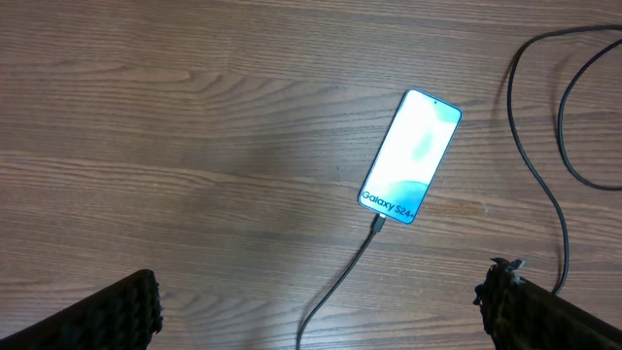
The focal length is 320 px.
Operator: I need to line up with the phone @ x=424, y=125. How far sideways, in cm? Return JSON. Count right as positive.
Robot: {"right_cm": 13.9}
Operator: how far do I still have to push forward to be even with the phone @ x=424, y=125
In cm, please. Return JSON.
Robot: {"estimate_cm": 30.6}
